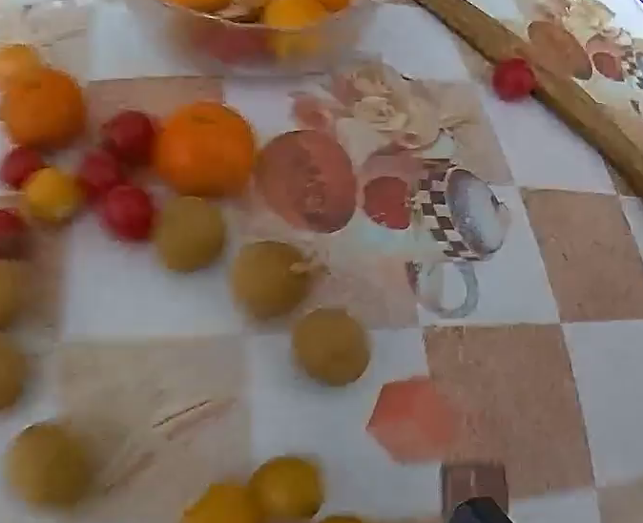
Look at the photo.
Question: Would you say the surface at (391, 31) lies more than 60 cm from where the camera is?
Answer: No.

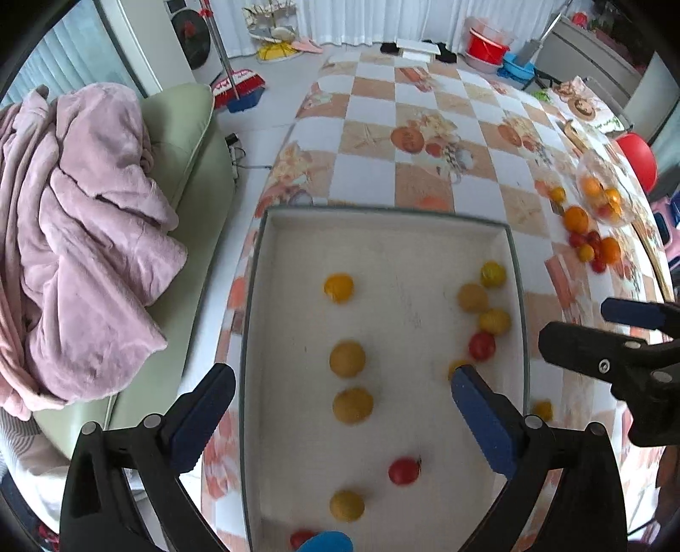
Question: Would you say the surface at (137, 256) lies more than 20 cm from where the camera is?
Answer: Yes.

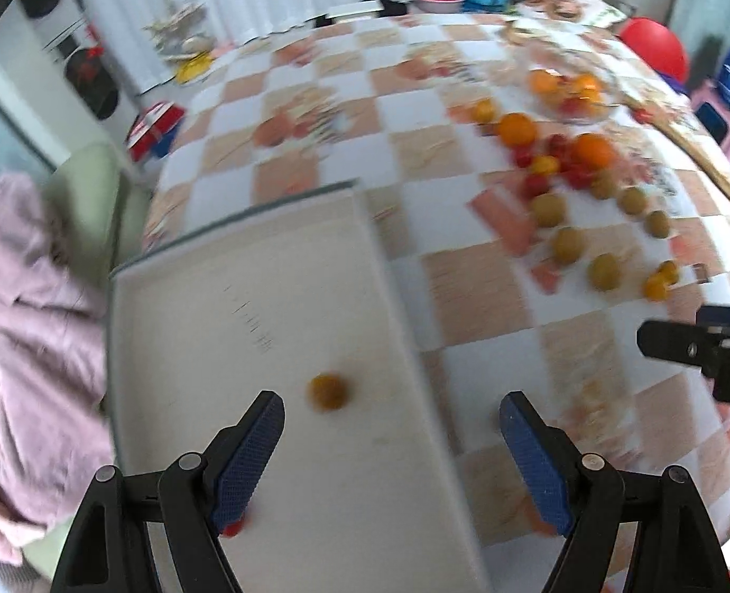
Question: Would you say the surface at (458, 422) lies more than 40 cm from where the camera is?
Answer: No.

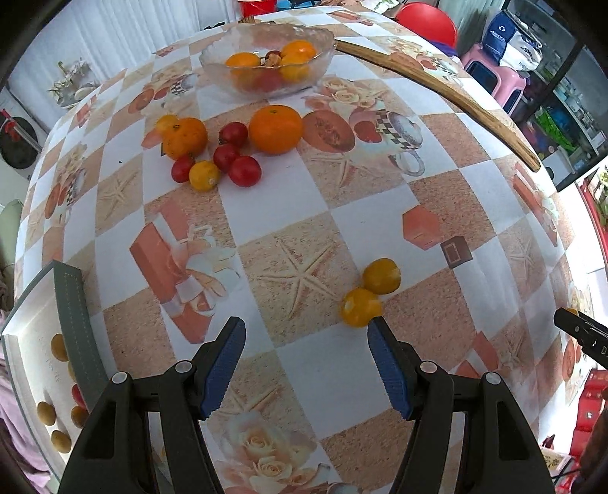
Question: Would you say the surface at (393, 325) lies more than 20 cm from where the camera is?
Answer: No.

